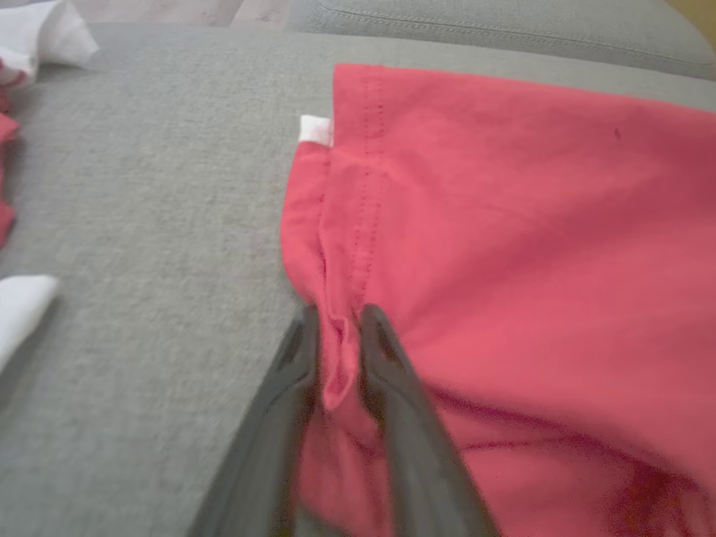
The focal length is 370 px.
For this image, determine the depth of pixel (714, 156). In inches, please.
4.8
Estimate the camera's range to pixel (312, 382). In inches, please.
3.0
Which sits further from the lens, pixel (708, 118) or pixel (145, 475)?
pixel (708, 118)
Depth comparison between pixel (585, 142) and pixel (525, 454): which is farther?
pixel (585, 142)
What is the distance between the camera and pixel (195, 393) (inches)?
3.5
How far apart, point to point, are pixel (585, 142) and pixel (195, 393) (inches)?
5.6
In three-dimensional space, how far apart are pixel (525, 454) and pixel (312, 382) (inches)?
2.1
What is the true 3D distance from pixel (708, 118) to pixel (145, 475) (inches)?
7.7
